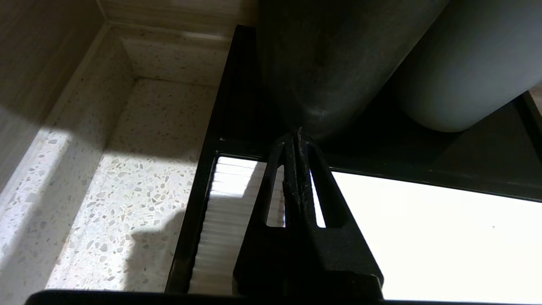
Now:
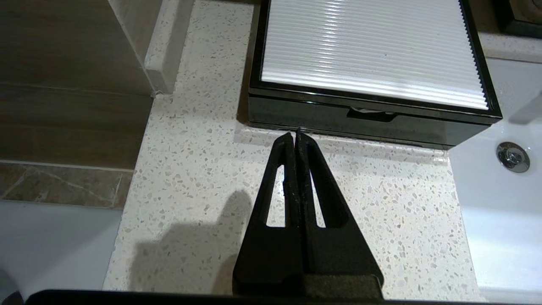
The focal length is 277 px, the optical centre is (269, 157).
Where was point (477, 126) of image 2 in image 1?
out of view
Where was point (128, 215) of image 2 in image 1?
out of view
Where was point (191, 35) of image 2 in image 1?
[77, 236]
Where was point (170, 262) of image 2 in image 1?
out of view
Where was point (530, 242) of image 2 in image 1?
out of view
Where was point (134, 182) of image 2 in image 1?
out of view
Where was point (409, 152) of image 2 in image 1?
out of view
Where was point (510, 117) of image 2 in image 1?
out of view
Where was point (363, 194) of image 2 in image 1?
out of view
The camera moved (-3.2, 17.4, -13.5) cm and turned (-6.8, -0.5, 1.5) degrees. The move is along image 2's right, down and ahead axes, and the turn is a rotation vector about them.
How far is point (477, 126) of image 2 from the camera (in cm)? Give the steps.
Match in image 1: out of view, so can't triangulate
Depth ≈ 24.4 cm
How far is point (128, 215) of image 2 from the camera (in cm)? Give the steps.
Match in image 1: out of view, so can't triangulate
Depth ≈ 23.7 cm
